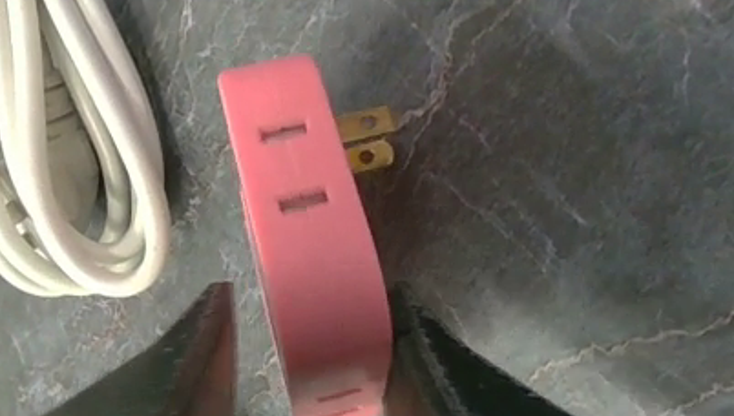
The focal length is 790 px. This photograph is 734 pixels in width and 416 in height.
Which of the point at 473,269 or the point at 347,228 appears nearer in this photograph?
the point at 347,228

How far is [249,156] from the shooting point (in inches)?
4.83

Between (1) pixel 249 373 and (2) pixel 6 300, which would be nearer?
(1) pixel 249 373

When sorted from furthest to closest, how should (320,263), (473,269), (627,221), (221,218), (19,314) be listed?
(19,314)
(221,218)
(473,269)
(627,221)
(320,263)

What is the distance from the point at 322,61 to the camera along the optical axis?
17.2 cm

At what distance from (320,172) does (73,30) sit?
10.7 centimetres

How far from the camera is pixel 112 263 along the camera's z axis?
0.203 m

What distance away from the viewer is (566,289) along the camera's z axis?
14.7 cm

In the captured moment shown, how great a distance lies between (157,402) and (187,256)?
133mm

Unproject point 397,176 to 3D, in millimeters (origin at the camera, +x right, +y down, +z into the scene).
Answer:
(6, -7, 166)

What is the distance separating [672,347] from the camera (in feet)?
0.452

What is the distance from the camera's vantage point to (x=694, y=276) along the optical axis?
0.133 meters

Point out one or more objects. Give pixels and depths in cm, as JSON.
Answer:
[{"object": "plug", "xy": [311, 250], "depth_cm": 11.7}]

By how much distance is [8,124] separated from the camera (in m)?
0.197

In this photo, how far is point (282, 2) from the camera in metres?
0.175

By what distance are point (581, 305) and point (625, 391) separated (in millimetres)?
17

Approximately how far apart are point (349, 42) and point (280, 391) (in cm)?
9.4

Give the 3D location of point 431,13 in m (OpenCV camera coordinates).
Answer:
(0.012, -0.037, 0.152)
